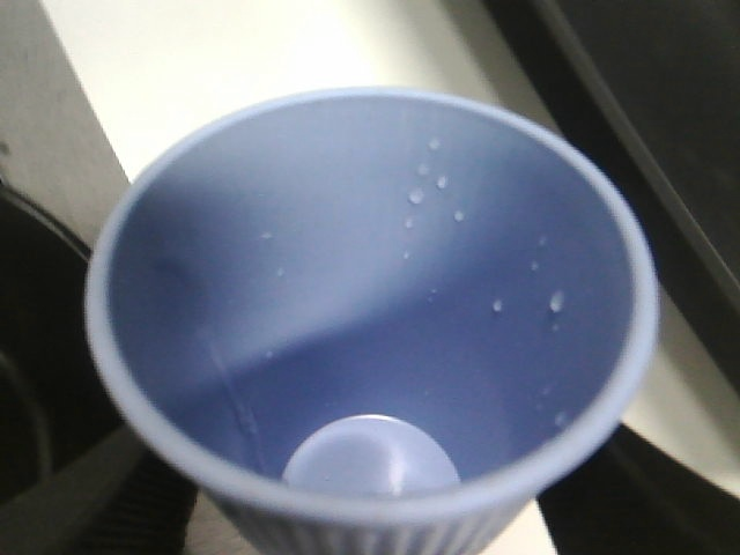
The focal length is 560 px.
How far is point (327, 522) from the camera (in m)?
0.063
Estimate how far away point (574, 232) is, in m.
0.104
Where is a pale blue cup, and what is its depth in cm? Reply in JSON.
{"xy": [370, 301], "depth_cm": 15.8}
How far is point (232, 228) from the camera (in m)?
0.129
